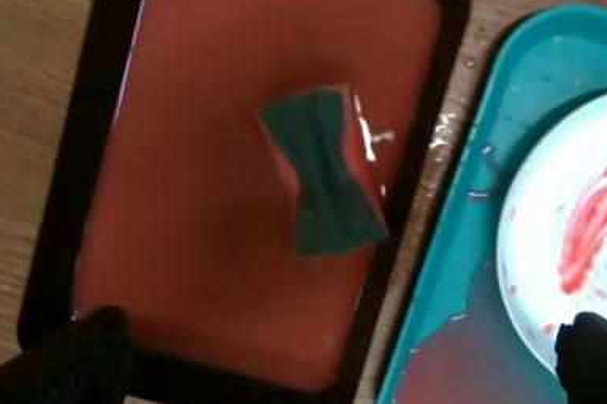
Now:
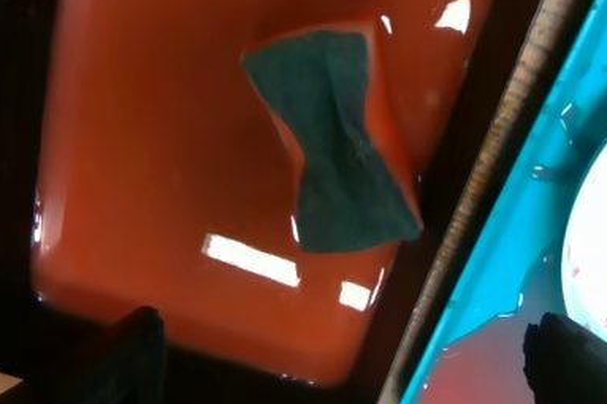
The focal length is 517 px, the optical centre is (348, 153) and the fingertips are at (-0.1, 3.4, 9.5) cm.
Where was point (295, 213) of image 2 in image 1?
[293, 229]
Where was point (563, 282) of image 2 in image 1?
[501, 289]
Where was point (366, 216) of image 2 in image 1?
[347, 224]
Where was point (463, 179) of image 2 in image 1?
[411, 198]
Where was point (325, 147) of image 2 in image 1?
[316, 171]
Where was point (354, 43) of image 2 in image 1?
[336, 97]
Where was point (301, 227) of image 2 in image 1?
[299, 237]
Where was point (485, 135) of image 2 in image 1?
[424, 166]
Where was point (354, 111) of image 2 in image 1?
[337, 145]
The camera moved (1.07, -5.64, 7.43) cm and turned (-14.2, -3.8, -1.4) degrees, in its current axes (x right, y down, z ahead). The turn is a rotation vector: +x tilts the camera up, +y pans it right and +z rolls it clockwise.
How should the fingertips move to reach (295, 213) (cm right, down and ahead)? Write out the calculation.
Match in image 1: (293, 229)
Lens distortion: small
Corrected for the turn = (293, 229) rotated by (14.2, 3.8, 1.4) degrees = (328, 99)
Shift in y = 99 - 213 = -114 px
Pixels from centre = 99 - 153 = -54 px
Depth = (focal length · move down - pixels from centre · move ahead) / shift = (517 · (-5.64) - (-54) · 7.43) / (-114) = (-2915.88 - (-401.22)) / (-114) = -2514.66 / (-114) = 22.1 cm
Right of the camera = (x - centre x) · depth / focal length = (295 - 348) · 22.1 / 517 = -2.3 cm
Down from the camera = (y - centre y) · depth / focal length = (213 - 153) · 22.1 / 517 = 2.6 cm
From the fingertips = (right, down, depth) - fingertips = (-2.3, 2.6, 22.1) - (-0.1, 3.4, 9.5) = (-2.2, -0.8, 12.6) cm
Between the fingers? no
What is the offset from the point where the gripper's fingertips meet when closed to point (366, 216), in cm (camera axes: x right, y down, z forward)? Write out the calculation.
Match in image 1: (347, 224)
Lens distortion: small
Corrected for the turn = (347, 224) rotated by (14.2, 3.8, 1.4) degrees = (381, 96)
Shift in y = 96 - 216 = -120 px
Pixels from centre = 96 - 153 = -57 px
Depth = (focal length · move down - pixels from centre · move ahead) / shift = (517 · (-5.64) - (-57) · 7.43) / (-120) = (-2915.88 - (-423.51)) / (-120) = -2492.37 / (-120) = 20.8 cm
Right of the camera = (x - centre x) · depth / focal length = (366 - 348) · 20.8 / 517 = 0.7 cm
Down from the camera = (y - centre y) · depth / focal length = (216 - 153) · 20.8 / 517 = 2.5 cm
From the fingertips = (right, down, depth) - fingertips = (0.7, 2.5, 20.8) - (-0.1, 3.4, 9.5) = (0.8, -0.9, 11.3) cm
Between the fingers? no
